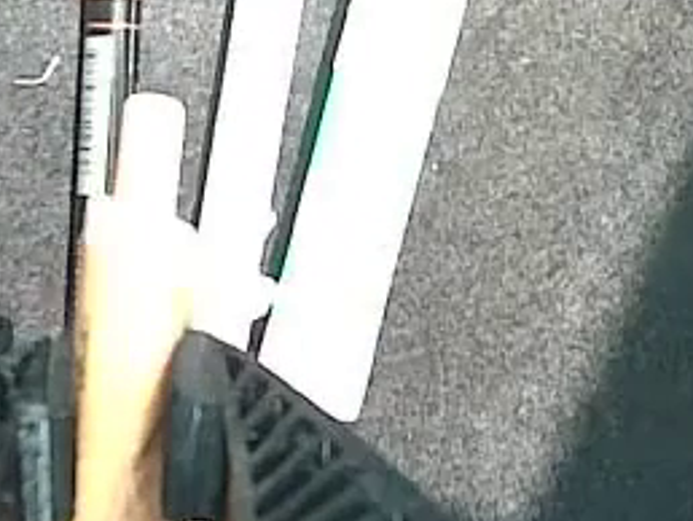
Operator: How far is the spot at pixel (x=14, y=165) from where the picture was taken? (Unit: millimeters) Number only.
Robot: 220
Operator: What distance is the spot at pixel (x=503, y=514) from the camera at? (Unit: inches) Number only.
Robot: 9.8
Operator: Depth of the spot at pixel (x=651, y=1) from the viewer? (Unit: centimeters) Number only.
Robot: 24.6
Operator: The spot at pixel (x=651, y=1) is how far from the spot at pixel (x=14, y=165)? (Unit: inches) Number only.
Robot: 5.0
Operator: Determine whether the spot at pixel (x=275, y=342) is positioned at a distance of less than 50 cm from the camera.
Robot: yes
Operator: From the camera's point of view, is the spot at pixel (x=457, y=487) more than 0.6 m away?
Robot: no
